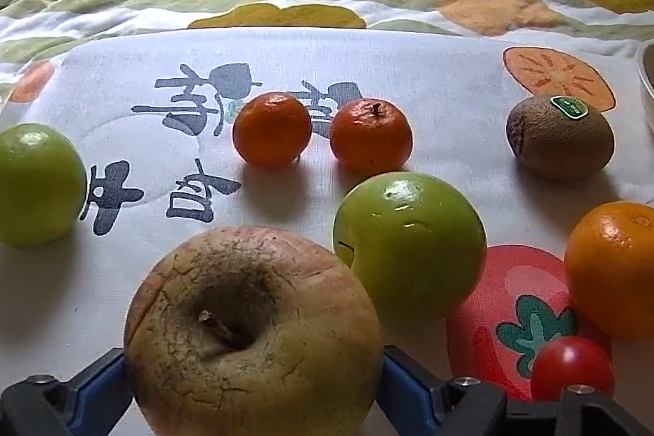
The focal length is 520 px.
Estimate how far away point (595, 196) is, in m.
0.228
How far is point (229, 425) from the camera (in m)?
0.115
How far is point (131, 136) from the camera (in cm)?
26.9
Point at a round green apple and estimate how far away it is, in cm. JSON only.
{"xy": [407, 233], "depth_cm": 16.1}
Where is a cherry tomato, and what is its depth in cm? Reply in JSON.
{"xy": [567, 359], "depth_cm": 15.2}
